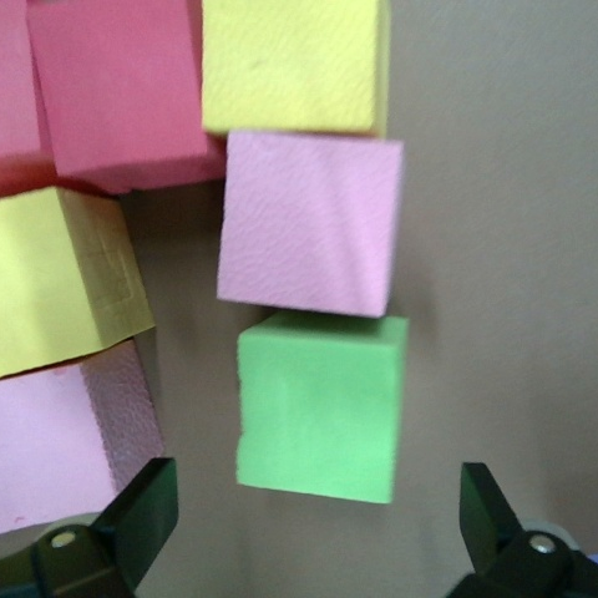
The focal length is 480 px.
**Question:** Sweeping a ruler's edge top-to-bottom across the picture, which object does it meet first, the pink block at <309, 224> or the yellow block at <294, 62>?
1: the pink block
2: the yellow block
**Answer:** 2: the yellow block

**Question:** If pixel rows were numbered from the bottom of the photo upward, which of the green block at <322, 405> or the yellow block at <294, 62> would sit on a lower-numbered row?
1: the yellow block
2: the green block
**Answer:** 2: the green block

